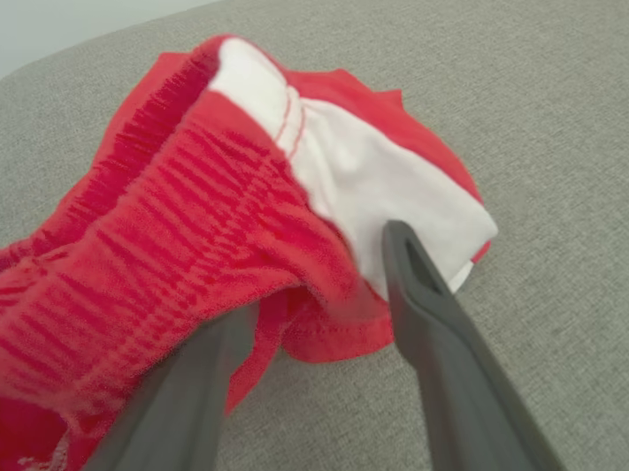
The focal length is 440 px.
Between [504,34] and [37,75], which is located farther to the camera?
[504,34]

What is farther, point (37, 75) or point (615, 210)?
point (37, 75)

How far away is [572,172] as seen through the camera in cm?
19.3

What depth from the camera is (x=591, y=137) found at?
0.670ft

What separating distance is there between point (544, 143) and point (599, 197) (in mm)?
34

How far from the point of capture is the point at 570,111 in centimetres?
21.4

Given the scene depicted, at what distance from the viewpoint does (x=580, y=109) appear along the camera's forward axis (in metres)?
0.215

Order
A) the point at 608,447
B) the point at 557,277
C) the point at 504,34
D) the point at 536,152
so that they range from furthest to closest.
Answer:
the point at 504,34
the point at 536,152
the point at 557,277
the point at 608,447

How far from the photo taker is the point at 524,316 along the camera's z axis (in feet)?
0.514

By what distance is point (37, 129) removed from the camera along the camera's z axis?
0.198 meters

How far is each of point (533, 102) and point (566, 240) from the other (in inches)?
3.23

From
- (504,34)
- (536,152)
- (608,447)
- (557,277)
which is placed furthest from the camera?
(504,34)

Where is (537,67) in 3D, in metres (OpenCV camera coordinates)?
(0.119, -0.090, 0.234)

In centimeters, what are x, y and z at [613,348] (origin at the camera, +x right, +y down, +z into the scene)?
(10.1, 3.8, 15.0)

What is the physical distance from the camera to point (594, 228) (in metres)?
0.177

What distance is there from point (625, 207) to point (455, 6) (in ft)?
0.536

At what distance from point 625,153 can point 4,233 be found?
27.2 centimetres

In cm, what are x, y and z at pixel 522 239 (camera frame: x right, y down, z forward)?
(8.1, 0.2, 17.4)

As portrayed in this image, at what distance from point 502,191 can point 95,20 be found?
421 millimetres

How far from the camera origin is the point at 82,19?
410 mm

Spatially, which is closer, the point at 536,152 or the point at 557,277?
the point at 557,277

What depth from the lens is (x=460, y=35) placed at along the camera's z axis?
25.1cm

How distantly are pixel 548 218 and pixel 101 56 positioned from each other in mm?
233
